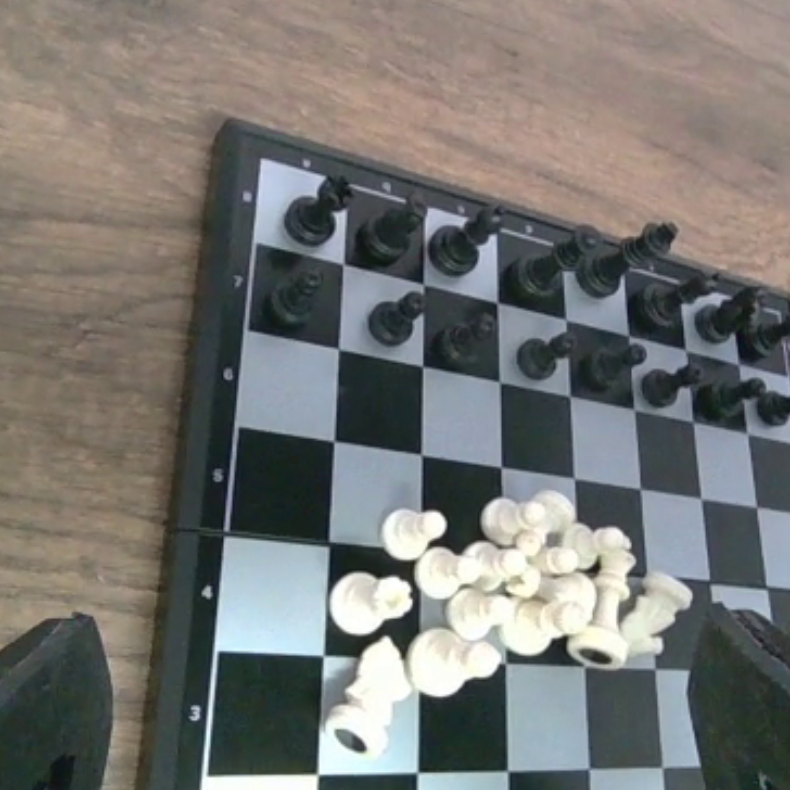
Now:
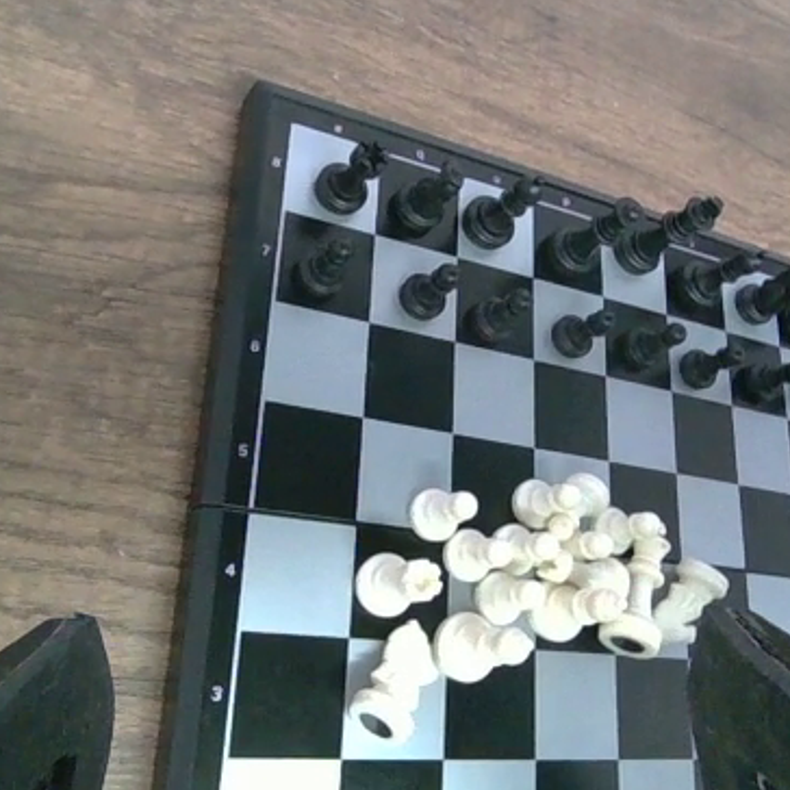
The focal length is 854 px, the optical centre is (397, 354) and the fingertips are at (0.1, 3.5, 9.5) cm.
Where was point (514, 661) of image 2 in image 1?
[484, 674]
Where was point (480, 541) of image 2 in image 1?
[450, 559]
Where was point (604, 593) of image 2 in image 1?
[570, 606]
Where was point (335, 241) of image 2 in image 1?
[304, 272]
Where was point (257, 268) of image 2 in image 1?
[229, 298]
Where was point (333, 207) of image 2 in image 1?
[302, 239]
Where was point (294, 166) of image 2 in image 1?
[264, 199]
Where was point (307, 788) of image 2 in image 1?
out of view
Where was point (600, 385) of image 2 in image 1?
[564, 405]
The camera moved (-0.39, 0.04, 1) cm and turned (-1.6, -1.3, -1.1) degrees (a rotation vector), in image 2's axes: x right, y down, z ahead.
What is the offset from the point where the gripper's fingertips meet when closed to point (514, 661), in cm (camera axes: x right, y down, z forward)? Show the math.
Same point in image 1: (484, 674)
Lens distortion: small
With the camera's turn undone = (484, 674) rotated by (1.6, 1.3, 1.1) degrees = (497, 650)
Parallax in x = 497 − 514 = -17 px
Pixels from centre = 497 − 397 = 100 px
Depth = (focal length × move right − pixels from centre × move ahead) ÷ parallax = (854 × (-0.39) − 100 × 1) ÷ (-17) = (-333.06 − 100) ÷ (-17) = -433.06 ÷ (-17) = 25.5 cm
Right of the camera = (x − centre x) × depth ÷ focal length = (514 − 397) × 25.5 ÷ 854 = 3.5 cm
Down from the camera = (y − centre y) × depth ÷ focal length = (661 − 354) × 25.5 ÷ 854 = 9.2 cm
From the fingertips = (right, down, depth) − fingertips = (3.5, 9.2, 25.5) − (0.1, 3.5, 9.5) = (3.4, 5.7, 16.0) cm
Is that point where the fingertips would close? no
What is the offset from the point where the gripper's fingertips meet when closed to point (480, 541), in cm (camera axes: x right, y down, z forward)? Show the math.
Same point in image 1: (450, 559)
Lens distortion: small
With the camera's turn undone = (450, 559) rotated by (1.6, 1.3, 1.1) degrees = (465, 535)
Parallax in x = 465 − 480 = -15 px
Pixels from centre = 465 − 397 = 68 px
Depth = (focal length × move right − pixels from centre × move ahead) ÷ parallax = (854 × (-0.39) − 68 × 1) ÷ (-15) = (-333.06 − 68) ÷ (-15) = -401.06 ÷ (-15) = 26.7 cm
Right of the camera = (x − centre x) × depth ÷ focal length = (480 − 397) × 26.7 ÷ 854 = 2.6 cm
Down from the camera = (y − centre y) × depth ÷ focal length = (541 − 354) × 26.7 ÷ 854 = 5.8 cm
From the fingertips = (right, down, depth) − fingertips = (2.6, 5.8, 26.7) − (0.1, 3.5, 9.5) = (2.5, 2.3, 17.2) cm
Is that point where the fingertips would close? no
